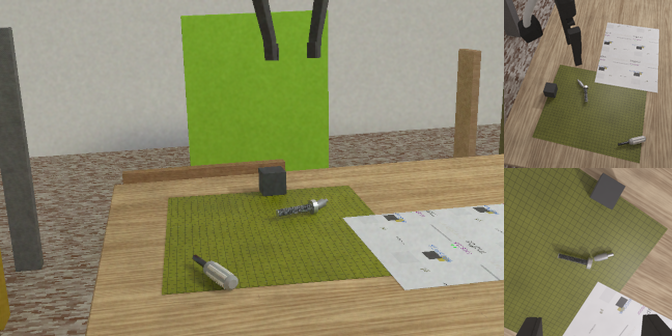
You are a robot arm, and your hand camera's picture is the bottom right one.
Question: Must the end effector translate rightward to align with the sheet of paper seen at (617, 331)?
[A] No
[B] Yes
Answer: B

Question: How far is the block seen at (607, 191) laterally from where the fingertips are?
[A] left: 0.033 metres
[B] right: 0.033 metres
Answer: B

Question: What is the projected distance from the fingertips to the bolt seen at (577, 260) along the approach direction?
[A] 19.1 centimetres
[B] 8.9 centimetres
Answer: A

